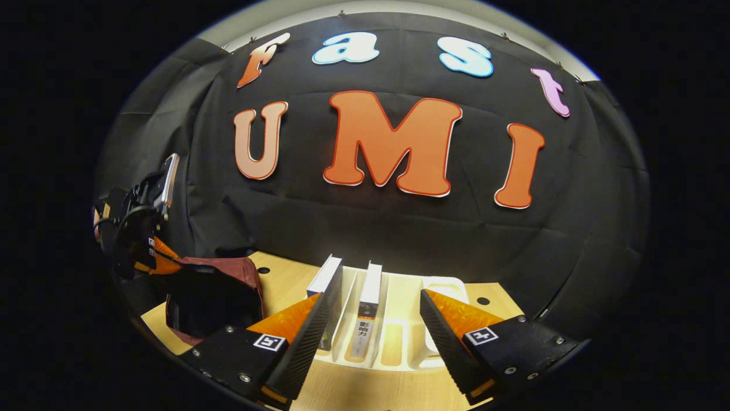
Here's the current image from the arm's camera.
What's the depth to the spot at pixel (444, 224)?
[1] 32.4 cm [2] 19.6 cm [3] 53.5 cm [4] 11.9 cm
3
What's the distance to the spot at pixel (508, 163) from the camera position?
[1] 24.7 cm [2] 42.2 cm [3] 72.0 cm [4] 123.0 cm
2
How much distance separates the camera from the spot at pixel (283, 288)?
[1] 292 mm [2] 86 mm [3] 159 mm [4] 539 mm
4
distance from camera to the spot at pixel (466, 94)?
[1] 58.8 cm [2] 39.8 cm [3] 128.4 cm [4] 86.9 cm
2
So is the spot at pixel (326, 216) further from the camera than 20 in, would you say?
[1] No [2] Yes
2
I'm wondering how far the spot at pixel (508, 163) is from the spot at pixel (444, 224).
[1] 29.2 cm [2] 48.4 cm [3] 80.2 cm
1
